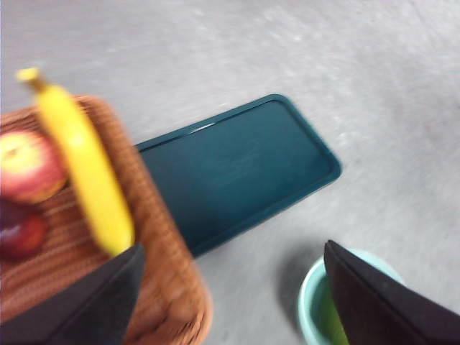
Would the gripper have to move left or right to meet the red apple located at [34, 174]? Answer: left
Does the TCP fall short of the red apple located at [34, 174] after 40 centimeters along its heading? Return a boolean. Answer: False
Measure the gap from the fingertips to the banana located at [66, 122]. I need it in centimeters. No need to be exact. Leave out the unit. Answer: 28
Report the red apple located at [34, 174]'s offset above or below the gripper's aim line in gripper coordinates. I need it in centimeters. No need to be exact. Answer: down by 4
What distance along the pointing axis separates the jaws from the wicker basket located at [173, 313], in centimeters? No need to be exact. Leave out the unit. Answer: 14
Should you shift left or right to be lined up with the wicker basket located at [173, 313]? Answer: left
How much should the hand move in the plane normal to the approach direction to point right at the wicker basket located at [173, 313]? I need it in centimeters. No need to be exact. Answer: left by 6, down by 16
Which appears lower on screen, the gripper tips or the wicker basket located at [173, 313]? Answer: The wicker basket located at [173, 313]
